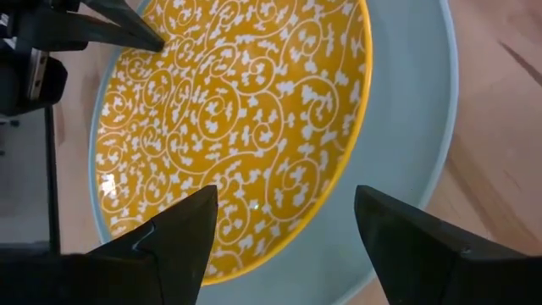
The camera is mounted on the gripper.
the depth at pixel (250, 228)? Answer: 14.0 centimetres from the camera.
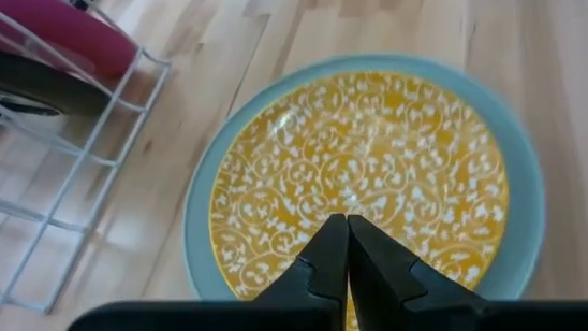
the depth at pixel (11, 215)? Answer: 38.7 centimetres from the camera.
